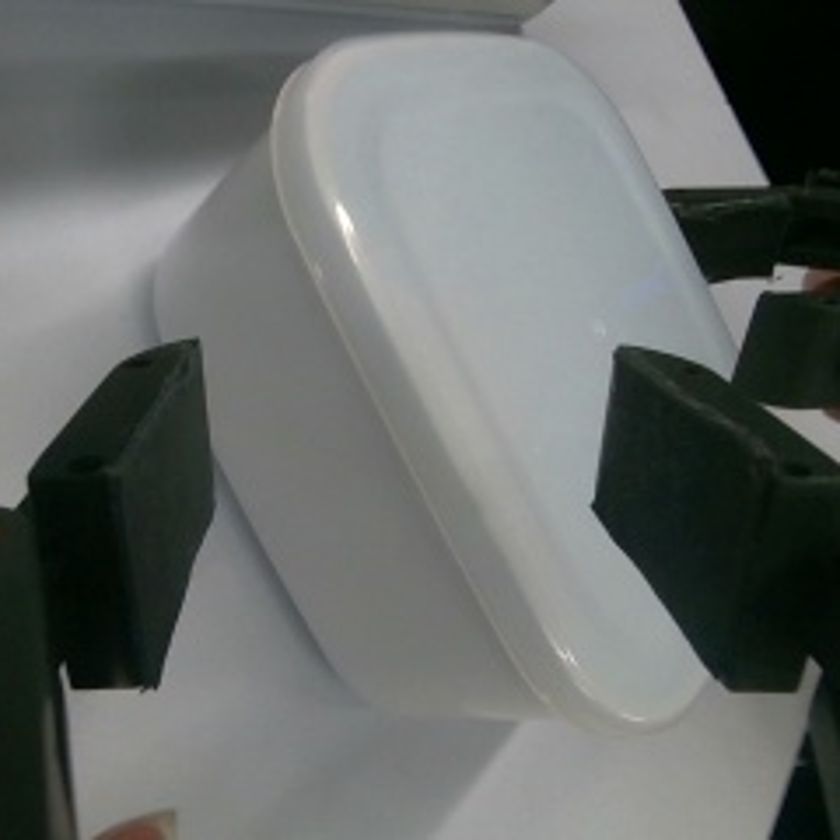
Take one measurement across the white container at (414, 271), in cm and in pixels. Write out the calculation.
Real span ~ 11.1 cm
Opposite edges: (312, 61), (633, 726)
Apparent span = sqrt((633 - 312)**2 + (726 - 61)**2) = 738 px
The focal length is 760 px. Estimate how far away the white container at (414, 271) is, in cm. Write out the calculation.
Depth = focal length * real span / apparent span = 760 * 11.1 / 738 = 11.4 cm
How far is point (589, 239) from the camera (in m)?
0.154
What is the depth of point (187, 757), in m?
0.133
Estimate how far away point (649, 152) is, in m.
0.368
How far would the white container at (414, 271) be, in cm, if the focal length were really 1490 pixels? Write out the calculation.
Depth = focal length * real span / apparent span = 1490 * 11.1 / 738 = 22.4 cm
